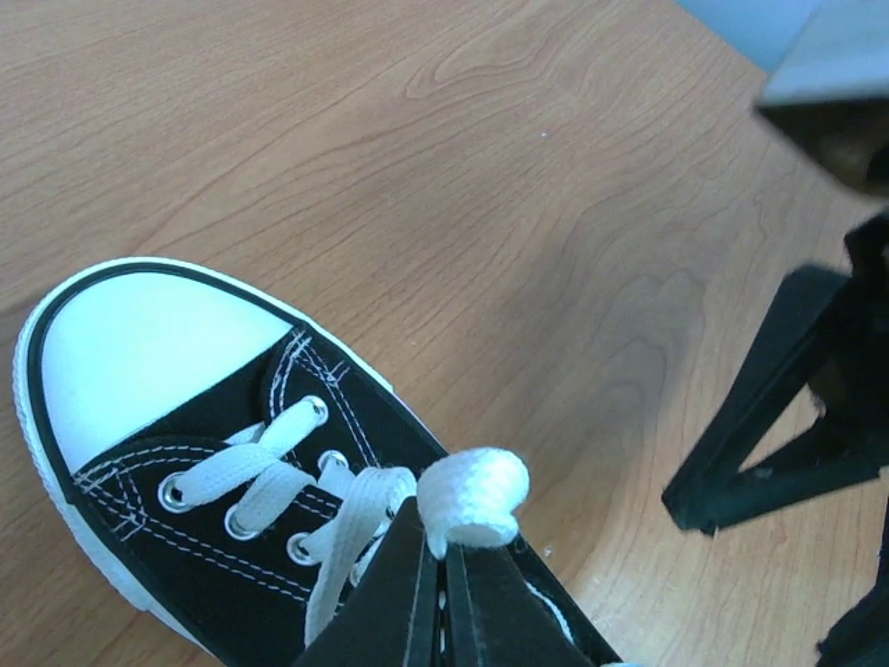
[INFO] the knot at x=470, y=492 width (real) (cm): 1.8
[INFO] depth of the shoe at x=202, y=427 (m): 0.139
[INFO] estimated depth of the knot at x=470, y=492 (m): 0.078
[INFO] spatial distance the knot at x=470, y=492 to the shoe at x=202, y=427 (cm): 8.9
